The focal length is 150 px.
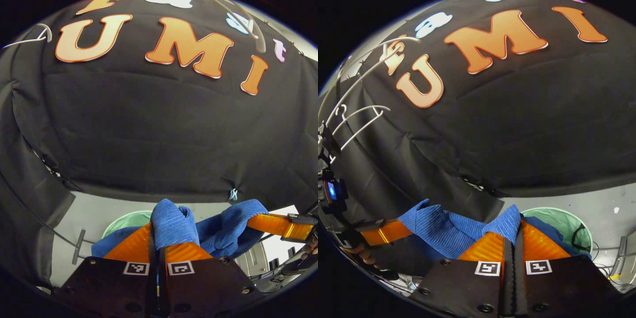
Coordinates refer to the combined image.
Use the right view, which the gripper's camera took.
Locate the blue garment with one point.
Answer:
[438,229]

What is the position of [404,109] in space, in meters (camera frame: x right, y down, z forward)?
(-0.461, -0.329, 0.731)

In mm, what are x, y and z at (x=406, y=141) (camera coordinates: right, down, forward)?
(-493, -132, 876)

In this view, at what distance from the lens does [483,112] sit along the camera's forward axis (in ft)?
2.099

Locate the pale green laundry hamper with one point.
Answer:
(569, 225)

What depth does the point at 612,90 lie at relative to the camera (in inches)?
12.10

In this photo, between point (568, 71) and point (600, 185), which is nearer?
point (568, 71)

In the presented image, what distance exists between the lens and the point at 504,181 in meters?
1.048

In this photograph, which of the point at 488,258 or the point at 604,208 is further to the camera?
the point at 604,208

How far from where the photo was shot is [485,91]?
556mm

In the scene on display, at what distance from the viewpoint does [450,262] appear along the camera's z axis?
68 mm

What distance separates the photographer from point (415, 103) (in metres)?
0.693

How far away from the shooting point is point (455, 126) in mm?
759

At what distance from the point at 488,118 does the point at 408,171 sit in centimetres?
80.7

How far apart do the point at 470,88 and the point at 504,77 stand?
165 millimetres

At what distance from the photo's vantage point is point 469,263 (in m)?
0.067

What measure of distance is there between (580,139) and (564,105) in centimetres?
22.4

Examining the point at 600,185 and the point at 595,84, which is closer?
the point at 595,84

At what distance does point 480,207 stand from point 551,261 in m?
1.260
